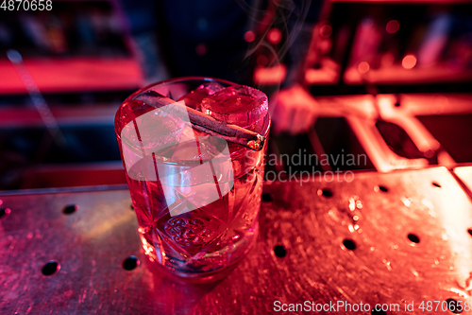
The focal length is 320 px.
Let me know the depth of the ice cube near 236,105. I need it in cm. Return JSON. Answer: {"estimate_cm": 18.7}
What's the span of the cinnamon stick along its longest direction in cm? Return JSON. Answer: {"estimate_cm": 6.8}
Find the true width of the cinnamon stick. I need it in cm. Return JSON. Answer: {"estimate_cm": 0.9}
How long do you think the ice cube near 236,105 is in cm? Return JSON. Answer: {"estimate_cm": 3.8}
